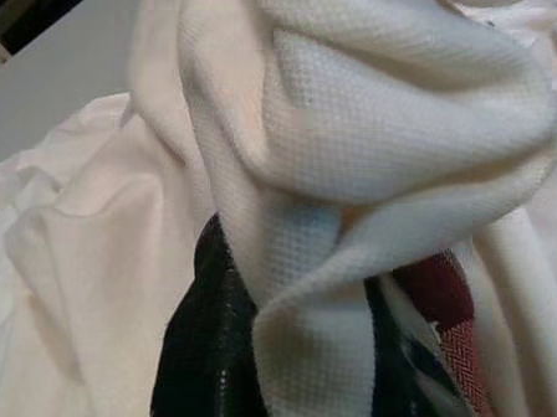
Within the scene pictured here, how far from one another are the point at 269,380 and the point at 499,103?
0.042 m

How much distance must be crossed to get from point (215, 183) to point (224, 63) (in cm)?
1.6

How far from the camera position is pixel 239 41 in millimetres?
64

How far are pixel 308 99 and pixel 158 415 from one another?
4.1cm

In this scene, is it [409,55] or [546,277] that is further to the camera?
[546,277]

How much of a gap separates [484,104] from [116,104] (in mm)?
353

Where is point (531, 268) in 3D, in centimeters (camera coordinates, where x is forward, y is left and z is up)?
(11.5, -5.5, -1.3)

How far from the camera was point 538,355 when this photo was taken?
0.107 m

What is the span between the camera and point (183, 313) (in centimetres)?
6.8

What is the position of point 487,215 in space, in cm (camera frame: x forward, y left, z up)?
(6.3, -2.5, -0.1)

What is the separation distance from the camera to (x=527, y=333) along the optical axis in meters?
0.110

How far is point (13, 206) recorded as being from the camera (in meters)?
0.333

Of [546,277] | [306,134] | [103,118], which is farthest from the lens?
[103,118]

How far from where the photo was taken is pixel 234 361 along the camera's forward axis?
0.060m

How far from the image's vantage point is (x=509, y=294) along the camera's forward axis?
11.5cm

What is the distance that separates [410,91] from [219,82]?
0.023m

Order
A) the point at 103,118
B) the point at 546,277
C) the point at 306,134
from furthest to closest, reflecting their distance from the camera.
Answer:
1. the point at 103,118
2. the point at 546,277
3. the point at 306,134

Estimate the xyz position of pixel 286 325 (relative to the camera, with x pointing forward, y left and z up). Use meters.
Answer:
(0.056, -0.001, -0.013)

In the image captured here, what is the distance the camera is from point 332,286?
0.187 feet

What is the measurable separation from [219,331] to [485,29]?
4.9cm

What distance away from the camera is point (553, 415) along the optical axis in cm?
10.1

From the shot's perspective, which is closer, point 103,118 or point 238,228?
point 238,228

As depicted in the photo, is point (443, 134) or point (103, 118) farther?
point (103, 118)
